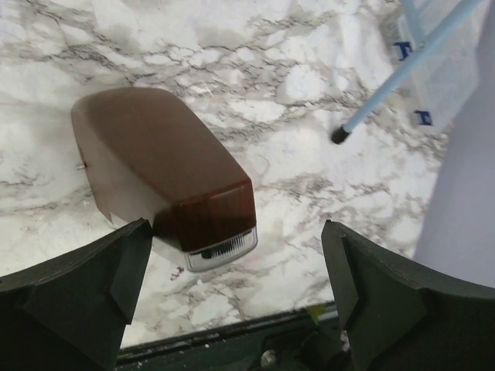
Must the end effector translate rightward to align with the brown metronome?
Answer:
Nope
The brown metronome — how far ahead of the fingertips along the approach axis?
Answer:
1 in
